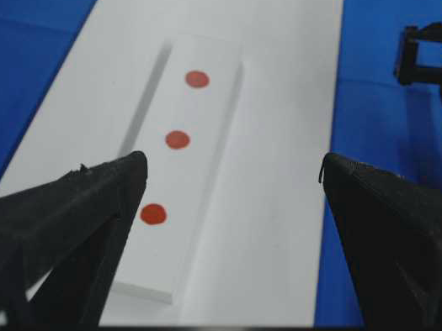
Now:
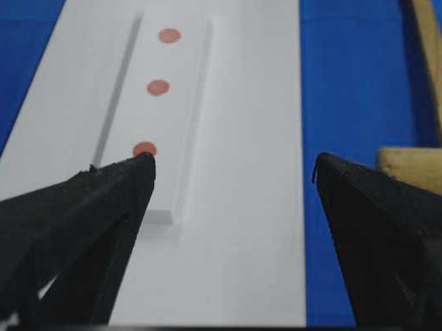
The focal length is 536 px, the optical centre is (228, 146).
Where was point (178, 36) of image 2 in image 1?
[206, 81]
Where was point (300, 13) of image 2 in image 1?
[337, 72]
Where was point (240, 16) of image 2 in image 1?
[273, 65]
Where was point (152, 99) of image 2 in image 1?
[170, 153]
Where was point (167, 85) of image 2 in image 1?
[188, 139]
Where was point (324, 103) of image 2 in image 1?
hidden
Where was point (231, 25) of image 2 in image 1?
[262, 74]
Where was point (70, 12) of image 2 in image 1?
[93, 27]
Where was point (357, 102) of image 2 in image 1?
hidden
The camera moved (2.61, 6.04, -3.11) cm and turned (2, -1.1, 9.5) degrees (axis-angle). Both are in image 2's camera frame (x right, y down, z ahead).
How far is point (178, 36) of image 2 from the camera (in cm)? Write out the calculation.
Match in image 1: (206, 81)
Lens distortion: small
Without the rotation = (206, 81) rotated by (-2, 1.1, -9.5) degrees = (207, 104)
Shift in y = 104 - 36 = 68 px
Pixels from centre = 104 - 146 = -42 px
Depth = (focal length × move down - pixels from centre × move ahead) / shift = (536 × 6.04 - (-42) × (-3.11)) / 68 = (3237.44 - 130.62) / 68 = 3106.82 / 68 = 45.7 cm
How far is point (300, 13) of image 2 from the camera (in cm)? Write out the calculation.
Match in image 1: (337, 72)
Lens distortion: small
Without the rotation = (337, 72) rotated by (-2, 1.1, -9.5) degrees = (335, 73)
Shift in y = 73 - 13 = 60 px
Pixels from centre = 73 - 146 = -73 px
Depth = (focal length × move down - pixels from centre × move ahead) / shift = (536 × 6.04 - (-73) × (-3.11)) / 60 = (3237.44 - 227.03) / 60 = 3010.41 / 60 = 50.2 cm
